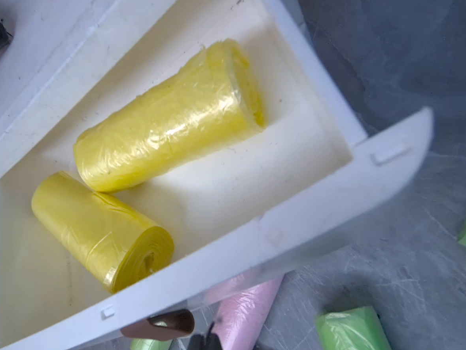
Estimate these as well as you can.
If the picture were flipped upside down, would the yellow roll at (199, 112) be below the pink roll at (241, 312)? yes
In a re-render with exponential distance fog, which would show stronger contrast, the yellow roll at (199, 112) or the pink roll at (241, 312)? the yellow roll
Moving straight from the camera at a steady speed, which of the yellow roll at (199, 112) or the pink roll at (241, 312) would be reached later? the pink roll
